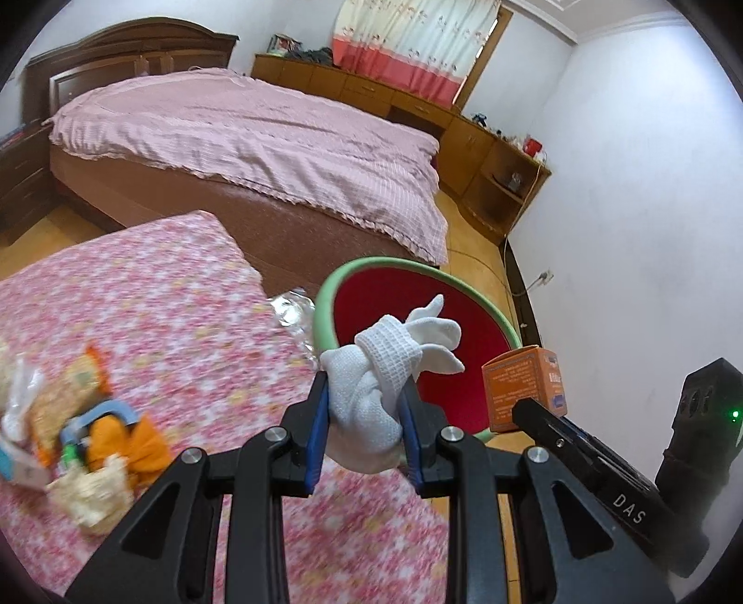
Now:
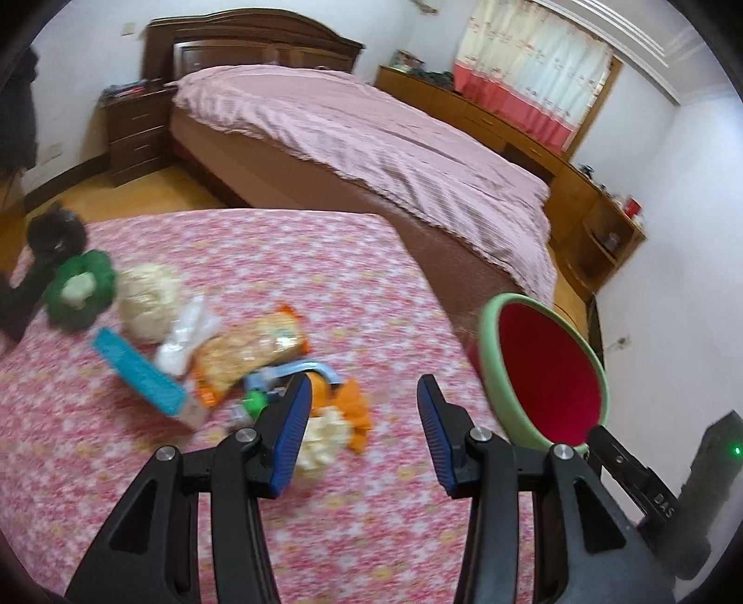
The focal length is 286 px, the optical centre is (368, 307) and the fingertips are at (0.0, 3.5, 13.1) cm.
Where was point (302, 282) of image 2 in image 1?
[111, 312]
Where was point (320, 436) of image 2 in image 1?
[93, 491]
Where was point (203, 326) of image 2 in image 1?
[27, 387]
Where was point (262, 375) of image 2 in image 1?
[71, 427]
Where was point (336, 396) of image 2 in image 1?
[133, 437]
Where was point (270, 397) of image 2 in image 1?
[78, 449]
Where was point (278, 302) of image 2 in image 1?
[89, 342]
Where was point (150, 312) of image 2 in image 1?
out of view
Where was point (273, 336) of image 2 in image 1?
[74, 382]
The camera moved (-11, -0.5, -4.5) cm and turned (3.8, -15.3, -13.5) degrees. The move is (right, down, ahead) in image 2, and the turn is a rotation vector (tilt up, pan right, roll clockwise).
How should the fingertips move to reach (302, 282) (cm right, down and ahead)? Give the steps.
In image 1: (111, 312)
Lens distortion: too large to triangulate
Depth ≈ 28.7 cm
Right of the camera = (x - centre x) · depth / focal length = (302 - 368) · 28.7 / 286 = -6.6 cm
Down from the camera = (y - centre y) · depth / focal length = (282 - 307) · 28.7 / 286 = -2.5 cm
From the fingertips = (right, down, depth) - fingertips = (-6.6, -2.5, 28.7) - (0.0, 3.5, 13.1) = (-6.6, -6.0, 15.6) cm
Between the fingers? no
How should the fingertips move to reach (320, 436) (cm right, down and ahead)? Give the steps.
In image 1: (93, 491)
Lens distortion: too large to triangulate
Depth ≈ 14.4 cm
Right of the camera ≈ -2.6 cm
Down from the camera ≈ 7.0 cm
From the fingertips = (right, down, depth) - fingertips = (-2.6, 7.0, 14.4) - (0.0, 3.5, 13.1) = (-2.6, 3.5, 1.3) cm
Between the fingers? no
